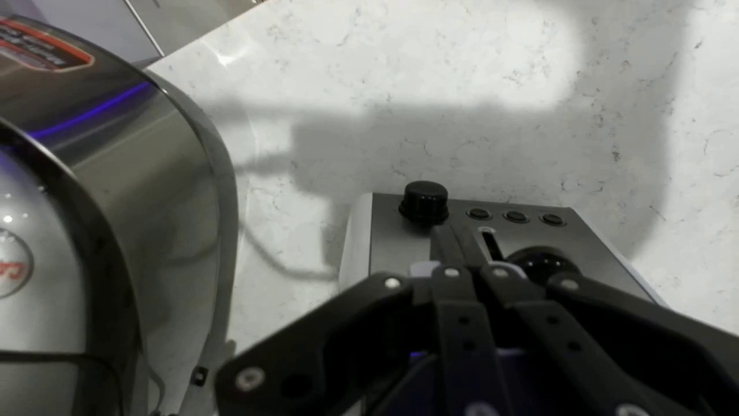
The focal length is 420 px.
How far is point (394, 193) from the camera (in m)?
0.302
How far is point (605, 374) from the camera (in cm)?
7.7
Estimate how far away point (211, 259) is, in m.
0.256
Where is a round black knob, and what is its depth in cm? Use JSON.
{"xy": [422, 208], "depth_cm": 24.2}
